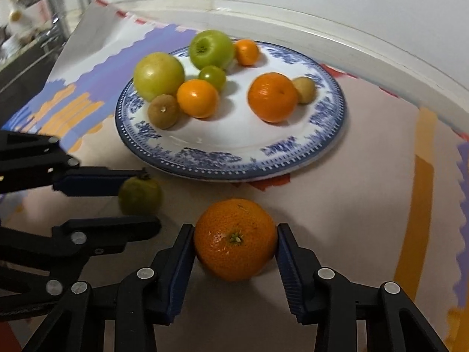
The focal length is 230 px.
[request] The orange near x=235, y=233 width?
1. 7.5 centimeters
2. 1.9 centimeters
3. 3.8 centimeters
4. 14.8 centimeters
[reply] 3
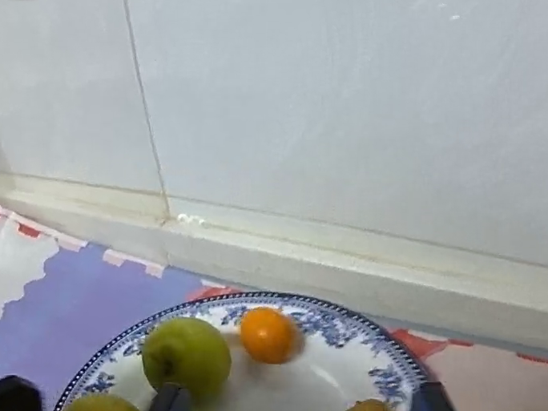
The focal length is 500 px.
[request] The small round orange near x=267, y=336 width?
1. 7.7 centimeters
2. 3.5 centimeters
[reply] 2
